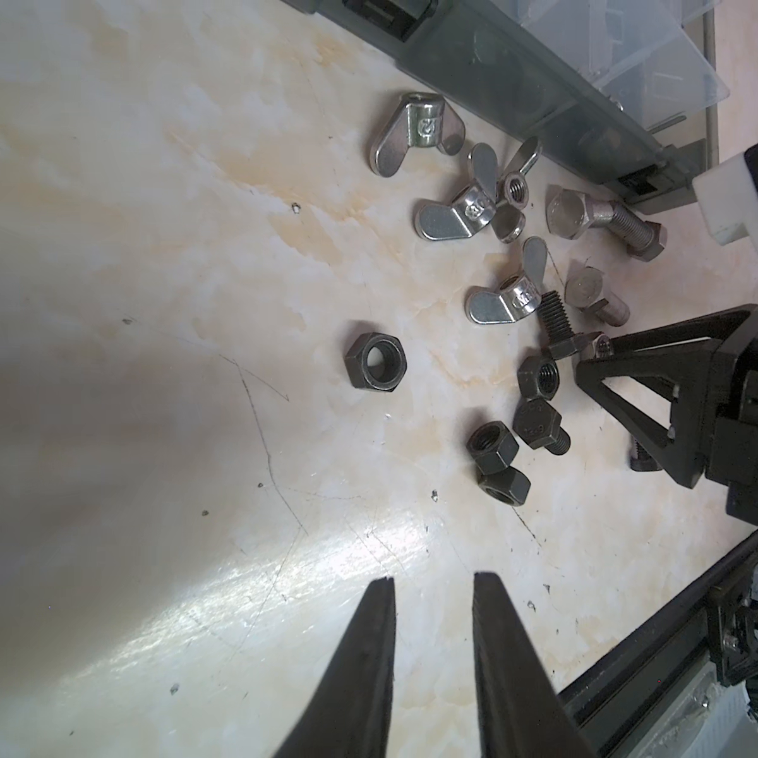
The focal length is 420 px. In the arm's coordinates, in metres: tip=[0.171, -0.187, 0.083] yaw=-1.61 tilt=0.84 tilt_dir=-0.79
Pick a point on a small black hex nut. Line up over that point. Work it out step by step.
Small black hex nut: pixel (380, 377)
Going straight down, the gripper lands at: (308, 536)
Gap right in the image ~ 0.025 m
Gap up in the image ~ 0.053 m
Image right, in the arm's axes = (cos(yaw), sin(yaw)) = (cos(-1.61), sin(-1.61)) = (-0.039, -0.999)
Image up, in the arm's axes = (-sin(yaw), cos(yaw)) = (0.999, -0.039)
Move = gap right * image right + gap up * image up = 0.025 * (-0.039, -0.999) + 0.053 * (0.999, -0.039) = (0.052, -0.027) m
Goal = tip + move = (0.171, -0.187) + (0.052, -0.027) = (0.223, -0.214) m
Distance to move = sqrt(0.052**2 + (-0.027)**2) = 0.059 m
Lined up before moving (within 0.02 m)? 0.059 >= 0.02, so no
